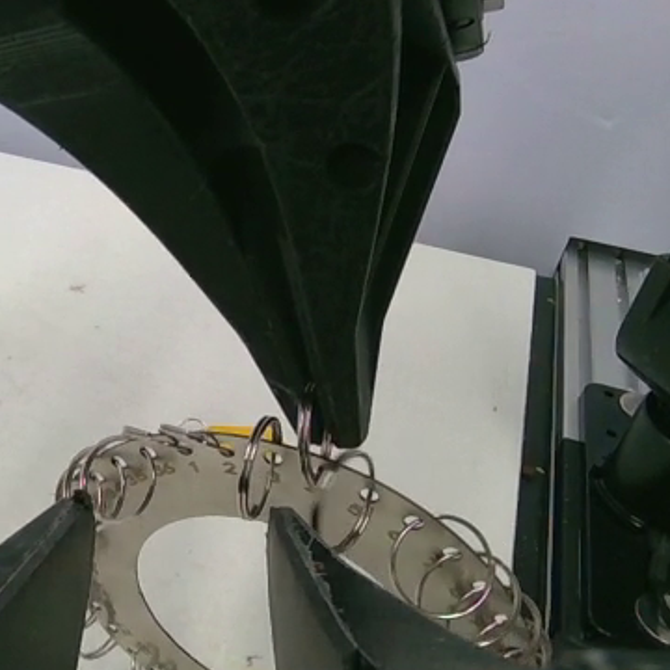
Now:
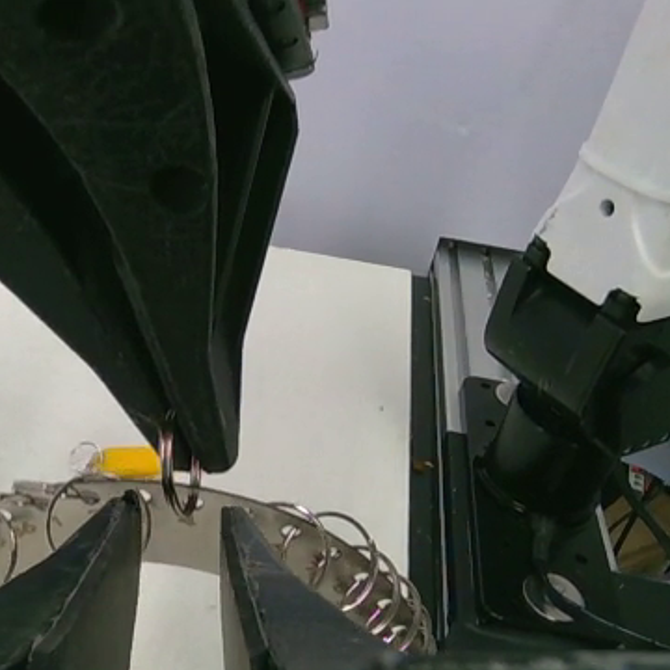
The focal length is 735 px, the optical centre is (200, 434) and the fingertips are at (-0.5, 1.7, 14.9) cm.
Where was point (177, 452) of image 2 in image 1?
[313, 423]
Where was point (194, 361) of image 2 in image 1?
[342, 337]
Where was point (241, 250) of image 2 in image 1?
[393, 230]
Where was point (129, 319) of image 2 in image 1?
[283, 291]
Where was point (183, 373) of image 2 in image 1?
[329, 347]
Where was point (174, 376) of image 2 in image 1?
[319, 350]
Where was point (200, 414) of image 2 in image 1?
[340, 388]
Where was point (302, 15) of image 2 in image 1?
out of view
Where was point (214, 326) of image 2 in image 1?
[364, 303]
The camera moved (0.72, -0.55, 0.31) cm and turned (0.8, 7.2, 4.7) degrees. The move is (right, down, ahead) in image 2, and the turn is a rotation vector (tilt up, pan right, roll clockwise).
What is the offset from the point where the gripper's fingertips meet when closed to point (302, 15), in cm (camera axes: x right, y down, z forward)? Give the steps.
In image 1: out of view, so can't triangulate
Depth ≈ 13.1 cm
Right of the camera = (x - centre x) × depth / focal length = (302 - 200) × 13.1 / 735 = 1.8 cm
Down from the camera = (y - centre y) × depth / focal length = (15 - 434) × 13.1 / 735 = -7.5 cm
Offset = (right, down, depth) - fingertips = (1.8, -7.5, 13.1) - (-0.5, 1.7, 14.9) = (2.3, -9.2, -1.8) cm
Between the fingers? no
